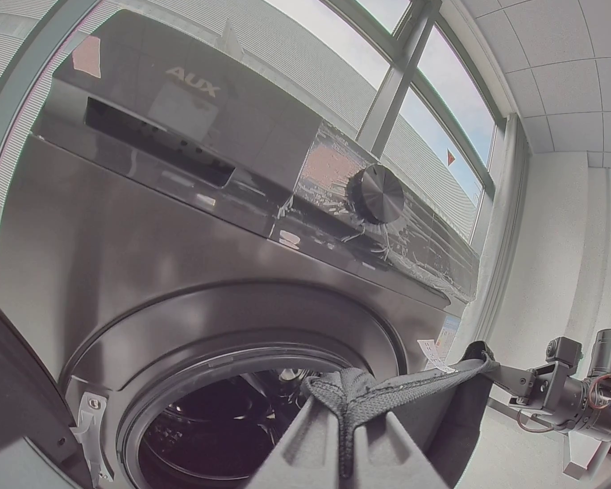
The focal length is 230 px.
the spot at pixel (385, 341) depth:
0.3 m
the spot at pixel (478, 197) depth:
1.8 m
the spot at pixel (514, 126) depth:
1.6 m
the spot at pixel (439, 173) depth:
1.5 m
